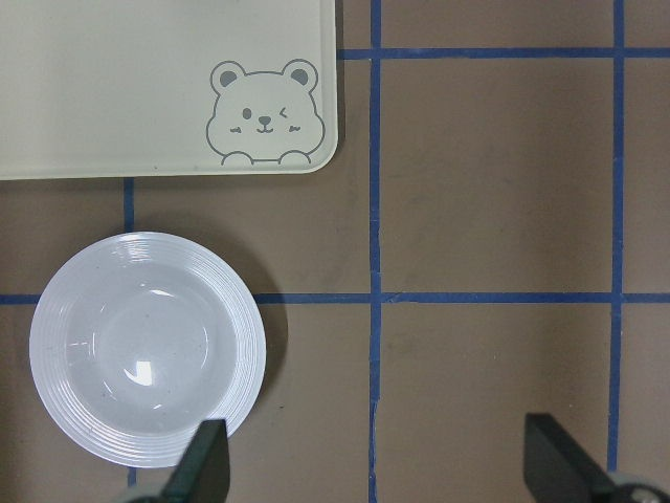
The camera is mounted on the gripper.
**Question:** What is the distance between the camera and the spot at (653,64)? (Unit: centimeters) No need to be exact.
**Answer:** Approximately 47 cm

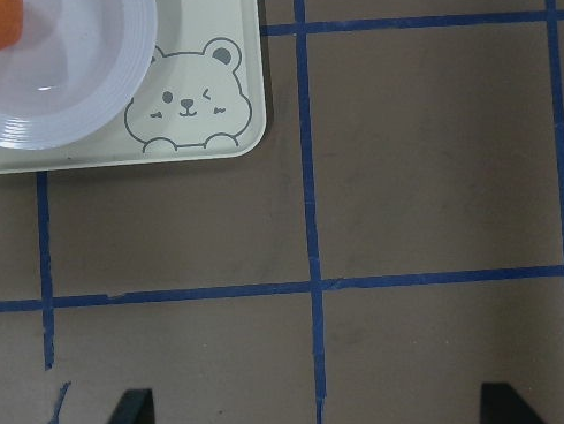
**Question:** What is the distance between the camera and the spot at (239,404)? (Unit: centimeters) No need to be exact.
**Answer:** Approximately 49 cm

